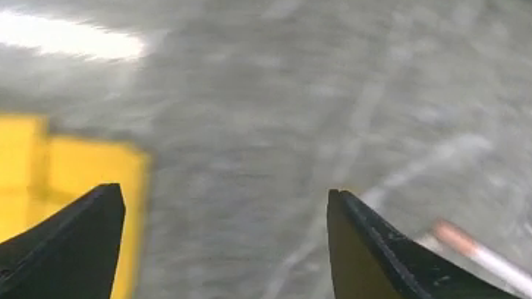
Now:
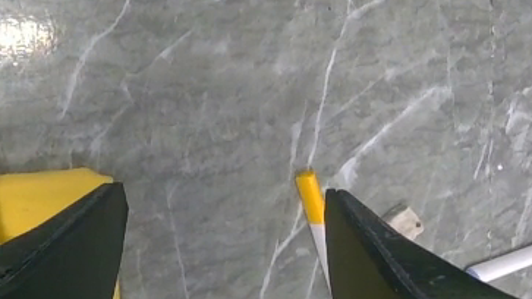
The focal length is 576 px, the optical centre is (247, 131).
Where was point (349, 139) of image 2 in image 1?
[376, 169]
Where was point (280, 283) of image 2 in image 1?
[287, 293]
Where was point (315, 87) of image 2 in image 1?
[352, 114]
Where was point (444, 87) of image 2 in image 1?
[482, 138]
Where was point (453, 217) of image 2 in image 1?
[473, 269]
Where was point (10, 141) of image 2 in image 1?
[69, 109]
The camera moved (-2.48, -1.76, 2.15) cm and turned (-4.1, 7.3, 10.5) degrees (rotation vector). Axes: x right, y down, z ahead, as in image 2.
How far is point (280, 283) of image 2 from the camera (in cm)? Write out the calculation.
Same point in image 1: (287, 293)
Lens distortion: small
Corrected for the turn = (287, 293) rotated by (4.1, -7.3, -10.5) degrees = (238, 246)
Disparity in x = 238 - 280 = -42 px
Pixels from centre = 238 - 247 = -9 px
Depth = (focal length * move right - pixels from centre * move ahead) / disparity = (576 * (-2.48) - (-9) * 2.15) / (-42) = (-1428.48 - (-19.35)) / (-42) = -1409.13 / (-42) = 33.6 cm
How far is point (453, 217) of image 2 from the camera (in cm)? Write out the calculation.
Same point in image 1: (473, 269)
Lens distortion: small
Corrected for the turn = (473, 269) rotated by (4.1, -7.3, -10.5) degrees = (406, 187)
Disparity in x = 406 - 453 = -47 px
Pixels from centre = 406 - 247 = 159 px
Depth = (focal length * move right - pixels from centre * move ahead) / disparity = (576 * (-2.48) - 159 * 2.15) / (-47) = (-1428.48 - 341.85) / (-47) = -1770.33 / (-47) = 37.7 cm
